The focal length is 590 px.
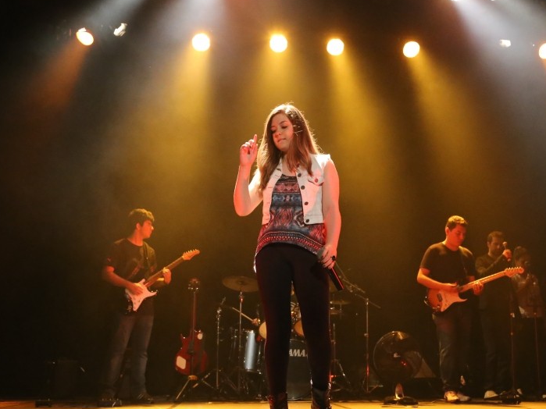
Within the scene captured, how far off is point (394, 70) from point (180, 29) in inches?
118

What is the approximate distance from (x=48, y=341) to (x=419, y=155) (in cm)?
576

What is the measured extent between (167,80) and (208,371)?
3.97 metres

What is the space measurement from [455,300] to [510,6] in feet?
12.7

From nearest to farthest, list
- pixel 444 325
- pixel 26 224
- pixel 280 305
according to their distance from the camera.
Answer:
pixel 280 305 → pixel 444 325 → pixel 26 224

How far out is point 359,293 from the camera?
22.6 ft

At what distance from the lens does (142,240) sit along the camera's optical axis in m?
6.83

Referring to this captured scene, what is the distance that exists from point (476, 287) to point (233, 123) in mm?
4202

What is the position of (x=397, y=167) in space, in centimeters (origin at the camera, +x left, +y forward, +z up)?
(-189, 885, 56)

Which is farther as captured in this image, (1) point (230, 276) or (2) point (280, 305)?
(1) point (230, 276)

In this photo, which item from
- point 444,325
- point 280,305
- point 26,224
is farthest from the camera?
point 26,224

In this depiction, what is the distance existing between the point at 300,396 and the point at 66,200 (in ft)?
13.2

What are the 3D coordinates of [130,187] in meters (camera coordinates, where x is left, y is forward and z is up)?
(1.99, 8.39, 0.23)

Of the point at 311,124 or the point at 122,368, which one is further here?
the point at 311,124

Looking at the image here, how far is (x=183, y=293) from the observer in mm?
8100

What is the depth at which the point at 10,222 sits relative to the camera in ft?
25.3

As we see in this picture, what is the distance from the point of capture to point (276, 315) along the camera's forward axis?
10.0 feet

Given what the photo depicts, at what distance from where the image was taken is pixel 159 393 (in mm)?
7647

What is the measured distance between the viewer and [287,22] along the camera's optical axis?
7.71 m

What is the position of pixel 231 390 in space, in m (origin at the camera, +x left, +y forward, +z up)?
(0.50, 7.23, -2.28)

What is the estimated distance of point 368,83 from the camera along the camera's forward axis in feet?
27.9

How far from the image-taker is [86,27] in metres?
7.39

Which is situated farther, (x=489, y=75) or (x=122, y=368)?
(x=489, y=75)
